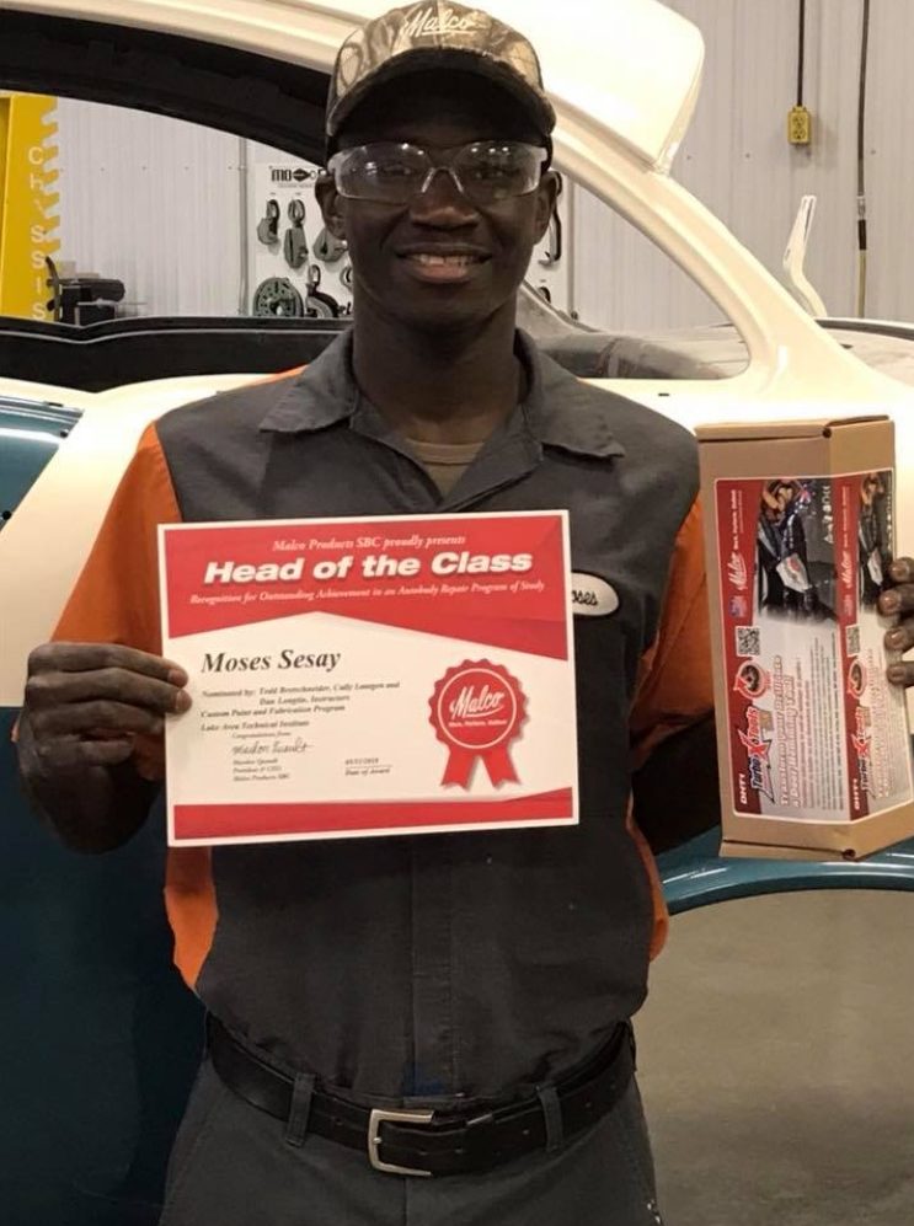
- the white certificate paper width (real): 0.27 meters.
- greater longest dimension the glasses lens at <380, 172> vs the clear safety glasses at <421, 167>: The clear safety glasses.
